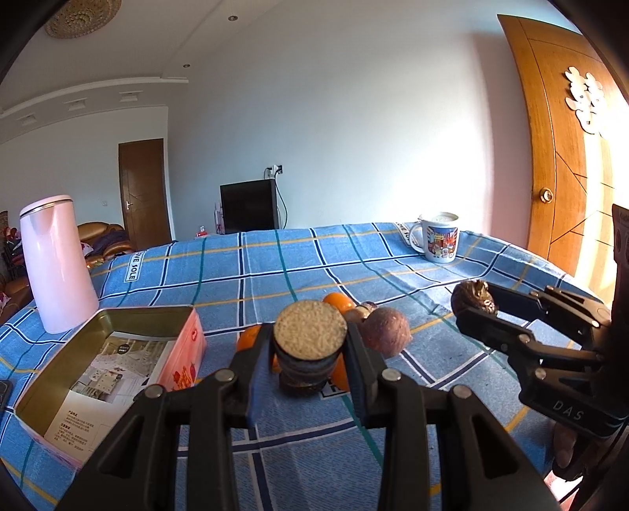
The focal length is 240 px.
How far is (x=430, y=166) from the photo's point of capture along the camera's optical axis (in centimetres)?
105.9

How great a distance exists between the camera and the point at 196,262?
0.430 meters

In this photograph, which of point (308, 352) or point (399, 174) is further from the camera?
point (399, 174)

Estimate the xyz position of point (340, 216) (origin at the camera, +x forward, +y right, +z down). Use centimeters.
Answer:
(154.2, 21.5, -34.6)

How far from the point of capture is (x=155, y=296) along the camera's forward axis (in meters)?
0.358

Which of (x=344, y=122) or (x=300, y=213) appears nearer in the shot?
(x=344, y=122)

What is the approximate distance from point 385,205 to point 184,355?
133.7 centimetres

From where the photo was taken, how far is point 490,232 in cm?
93.9

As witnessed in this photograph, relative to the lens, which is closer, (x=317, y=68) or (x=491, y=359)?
(x=491, y=359)

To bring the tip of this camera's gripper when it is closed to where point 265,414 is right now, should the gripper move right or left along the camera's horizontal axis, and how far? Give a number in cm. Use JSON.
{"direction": "left", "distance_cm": 3.2}

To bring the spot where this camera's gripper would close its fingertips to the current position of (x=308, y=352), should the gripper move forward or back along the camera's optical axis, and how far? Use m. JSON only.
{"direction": "back", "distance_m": 0.031}

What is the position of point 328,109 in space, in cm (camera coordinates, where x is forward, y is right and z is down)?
(132.6, 13.3, -105.3)

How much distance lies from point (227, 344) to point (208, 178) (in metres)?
2.836

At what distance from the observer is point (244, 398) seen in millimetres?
70

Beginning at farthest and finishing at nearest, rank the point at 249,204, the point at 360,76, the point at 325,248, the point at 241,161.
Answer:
the point at 241,161
the point at 249,204
the point at 360,76
the point at 325,248

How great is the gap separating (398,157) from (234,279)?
3.838 feet

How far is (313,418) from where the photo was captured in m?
0.155

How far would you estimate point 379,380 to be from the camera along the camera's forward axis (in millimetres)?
76

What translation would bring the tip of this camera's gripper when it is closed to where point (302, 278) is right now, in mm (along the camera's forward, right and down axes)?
(283, -9, -19)

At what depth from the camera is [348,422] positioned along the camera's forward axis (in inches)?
5.91

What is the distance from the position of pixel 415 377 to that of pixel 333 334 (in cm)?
13.6

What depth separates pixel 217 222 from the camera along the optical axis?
2.413 metres

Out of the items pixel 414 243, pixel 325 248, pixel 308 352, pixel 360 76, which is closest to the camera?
pixel 308 352

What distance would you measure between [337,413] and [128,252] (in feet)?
11.243

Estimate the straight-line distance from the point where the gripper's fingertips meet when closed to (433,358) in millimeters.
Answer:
157

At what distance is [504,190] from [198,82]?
3.556 meters

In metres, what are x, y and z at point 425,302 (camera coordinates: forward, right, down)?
(0.305, 0.163, 0.046)
